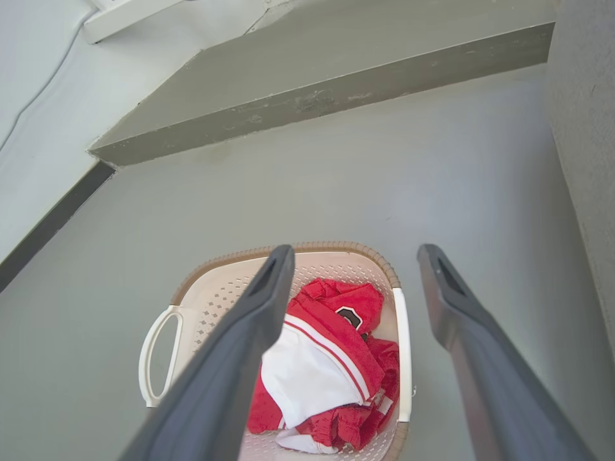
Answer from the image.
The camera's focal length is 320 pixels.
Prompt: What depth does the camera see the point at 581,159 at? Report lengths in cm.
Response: 22.8 cm

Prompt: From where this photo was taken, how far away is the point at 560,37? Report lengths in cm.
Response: 26.1 cm

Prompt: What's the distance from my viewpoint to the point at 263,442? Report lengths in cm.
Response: 34.5 cm

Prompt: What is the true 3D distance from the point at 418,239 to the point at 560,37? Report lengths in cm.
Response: 27.1 cm

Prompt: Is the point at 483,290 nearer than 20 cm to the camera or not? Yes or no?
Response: no

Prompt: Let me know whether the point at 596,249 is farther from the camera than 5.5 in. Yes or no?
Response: yes

